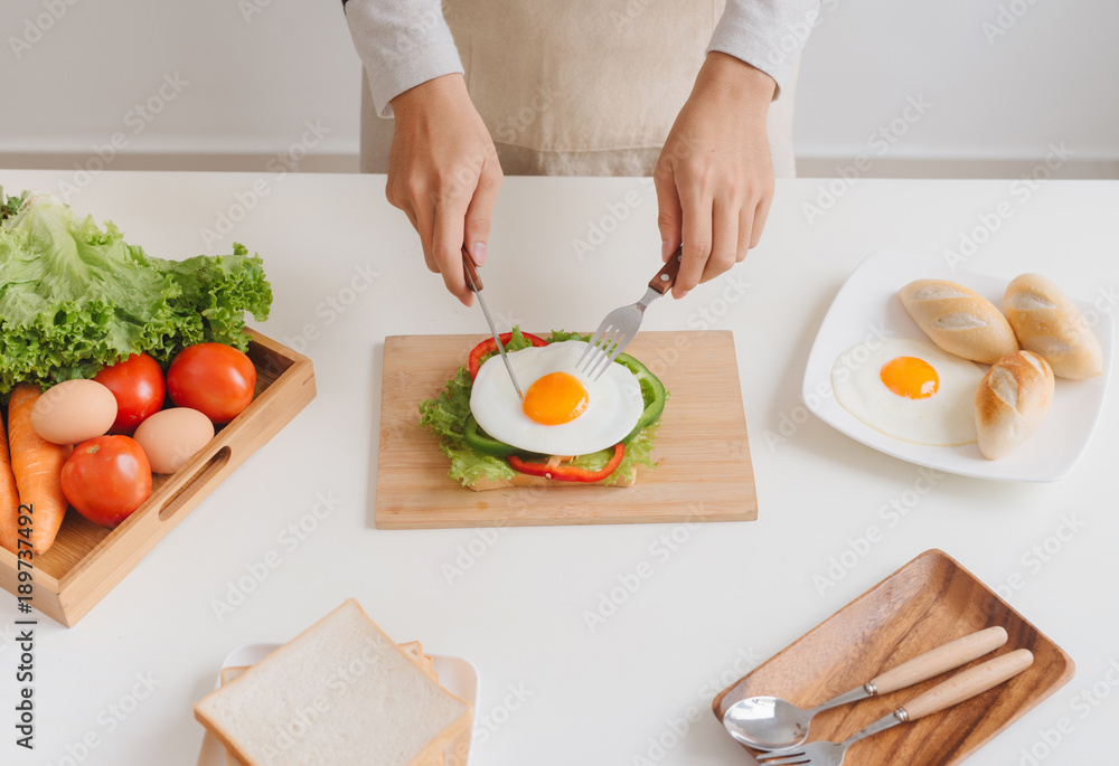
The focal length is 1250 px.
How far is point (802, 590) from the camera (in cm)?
79.6
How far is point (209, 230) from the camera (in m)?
1.011
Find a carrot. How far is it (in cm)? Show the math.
Location: (37, 469)
Edge pixels: (19, 384), (46, 551)
Apparent size = √((46 - 19)² + (551 - 384)²) = 169 px
Physical size ≈ 10.7 cm
Depth = focal length · physical size / apparent size = 1250 · 10.7 / 169 = 79.1 cm
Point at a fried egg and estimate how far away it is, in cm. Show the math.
Location: (555, 400)
Edge pixels: (470, 394), (642, 409)
Apparent size = √((642 - 470)² + (409 - 394)²) = 173 px
Physical size ≈ 11.6 cm
Depth = focal length · physical size / apparent size = 1250 · 11.6 / 173 = 83.8 cm
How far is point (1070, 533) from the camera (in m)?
0.824
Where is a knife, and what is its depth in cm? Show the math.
Location: (489, 320)
Edge pixels: (462, 246), (522, 400)
Apparent size = √((522 - 462)² + (400 - 246)²) = 165 px
Physical size ≈ 11.3 cm
Depth = focal length · physical size / apparent size = 1250 · 11.3 / 165 = 85.6 cm
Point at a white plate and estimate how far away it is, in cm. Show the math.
Location: (893, 322)
Edge pixels: (824, 318), (1088, 441)
Apparent size = √((1088 - 824)² + (441 - 318)²) = 291 px
Physical size ≈ 20.4 cm
Depth = focal length · physical size / apparent size = 1250 · 20.4 / 291 = 87.6 cm
